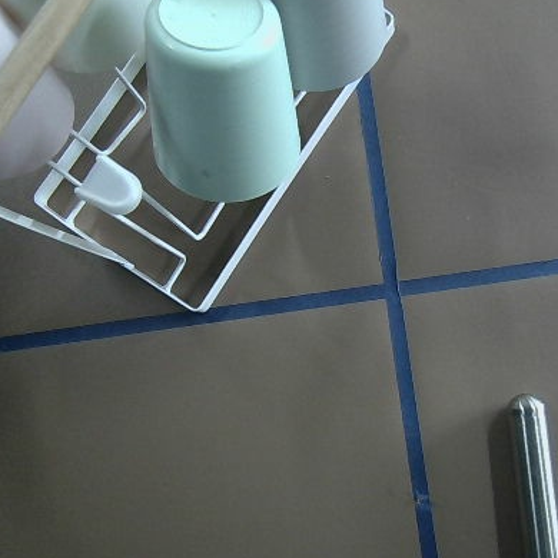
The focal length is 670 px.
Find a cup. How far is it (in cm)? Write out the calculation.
Pixel: (226, 142)
Edges: (149, 96), (289, 83)
Apparent size = sqrt((289 - 149)^2 + (96 - 83)^2) = 141 px
Real size: about 6.3 cm
Depth = focal length * real size / apparent size = 670 * 6.3 / 141 = 29.9 cm
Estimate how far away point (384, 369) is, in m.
0.422
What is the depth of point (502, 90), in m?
0.430
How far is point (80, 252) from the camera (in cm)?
43.3
